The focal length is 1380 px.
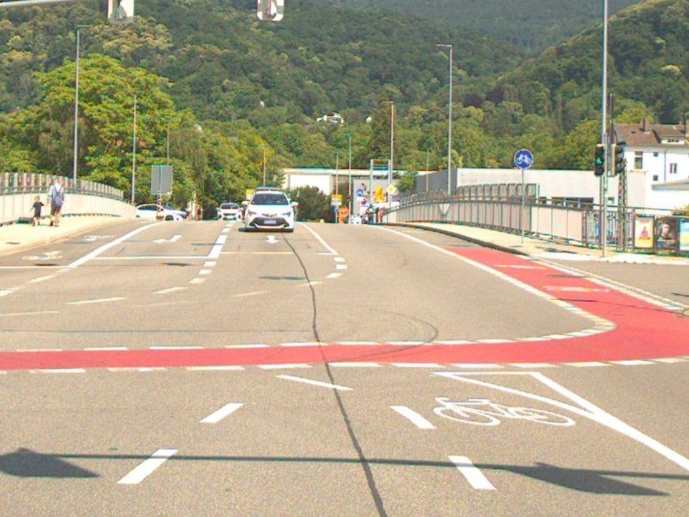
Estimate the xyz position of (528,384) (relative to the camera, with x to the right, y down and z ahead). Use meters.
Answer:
(1.63, 1.05, 12.35)

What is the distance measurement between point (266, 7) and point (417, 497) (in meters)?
21.9

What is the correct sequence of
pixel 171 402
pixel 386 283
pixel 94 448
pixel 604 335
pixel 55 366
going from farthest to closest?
pixel 386 283
pixel 604 335
pixel 55 366
pixel 171 402
pixel 94 448

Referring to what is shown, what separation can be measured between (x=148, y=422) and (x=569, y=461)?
2.90 meters

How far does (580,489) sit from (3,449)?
11.3 feet

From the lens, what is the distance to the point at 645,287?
91.3 feet

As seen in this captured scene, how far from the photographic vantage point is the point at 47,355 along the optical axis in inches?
533

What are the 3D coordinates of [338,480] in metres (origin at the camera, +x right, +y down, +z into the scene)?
(-0.04, 1.15, 7.60)

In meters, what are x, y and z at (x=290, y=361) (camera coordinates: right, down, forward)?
(-0.52, 0.94, 13.32)

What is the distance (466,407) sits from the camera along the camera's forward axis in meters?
10.6

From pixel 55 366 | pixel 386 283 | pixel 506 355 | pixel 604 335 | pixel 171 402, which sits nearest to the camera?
pixel 171 402

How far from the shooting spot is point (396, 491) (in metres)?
7.37

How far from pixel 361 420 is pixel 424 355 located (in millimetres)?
4572

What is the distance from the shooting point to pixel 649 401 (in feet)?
38.3

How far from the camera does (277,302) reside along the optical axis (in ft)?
68.4

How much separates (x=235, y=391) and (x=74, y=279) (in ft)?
52.5

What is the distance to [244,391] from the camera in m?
11.2

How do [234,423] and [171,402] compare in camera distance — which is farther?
[171,402]

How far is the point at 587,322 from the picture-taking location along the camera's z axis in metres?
19.7

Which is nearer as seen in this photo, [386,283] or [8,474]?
[8,474]

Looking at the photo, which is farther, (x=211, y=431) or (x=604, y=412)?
(x=604, y=412)

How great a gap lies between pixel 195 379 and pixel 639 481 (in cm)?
484

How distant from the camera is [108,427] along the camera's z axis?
9.38 m
